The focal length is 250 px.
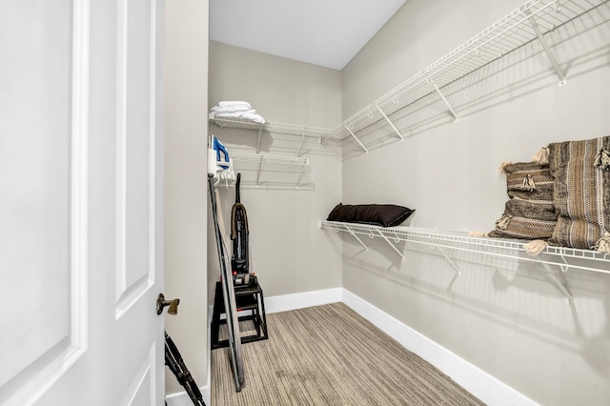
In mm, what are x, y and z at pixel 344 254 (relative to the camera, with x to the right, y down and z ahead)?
(445, 584, 2809)

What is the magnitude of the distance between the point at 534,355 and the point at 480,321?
25 centimetres

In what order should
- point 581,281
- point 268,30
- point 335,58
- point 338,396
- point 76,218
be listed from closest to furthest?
1. point 76,218
2. point 581,281
3. point 338,396
4. point 268,30
5. point 335,58

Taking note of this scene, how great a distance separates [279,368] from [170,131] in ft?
5.39

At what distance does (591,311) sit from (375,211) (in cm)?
118

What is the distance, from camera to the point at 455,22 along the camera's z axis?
156 centimetres

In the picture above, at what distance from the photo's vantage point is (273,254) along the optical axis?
2578mm

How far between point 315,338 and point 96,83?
2.13 metres

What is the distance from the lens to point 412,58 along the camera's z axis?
188 centimetres

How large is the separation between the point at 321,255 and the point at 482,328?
1.59 meters

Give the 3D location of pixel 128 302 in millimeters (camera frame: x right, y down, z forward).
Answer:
(-405, 228, 572)

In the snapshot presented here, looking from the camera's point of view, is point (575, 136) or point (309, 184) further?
point (309, 184)

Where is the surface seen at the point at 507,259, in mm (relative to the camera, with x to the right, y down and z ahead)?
(1066, 298, 1315)

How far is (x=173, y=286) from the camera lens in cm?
136

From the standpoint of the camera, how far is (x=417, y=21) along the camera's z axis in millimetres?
1832

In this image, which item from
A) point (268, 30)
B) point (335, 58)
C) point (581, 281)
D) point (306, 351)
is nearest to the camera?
point (581, 281)

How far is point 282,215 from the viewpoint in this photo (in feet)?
8.63

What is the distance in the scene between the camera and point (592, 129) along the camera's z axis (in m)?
1.03

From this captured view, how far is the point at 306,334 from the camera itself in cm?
210

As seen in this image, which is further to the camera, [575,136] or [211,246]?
[211,246]

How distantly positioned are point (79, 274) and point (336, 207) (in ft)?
7.67

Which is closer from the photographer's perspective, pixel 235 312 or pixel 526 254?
pixel 526 254

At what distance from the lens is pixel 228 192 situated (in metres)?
2.42
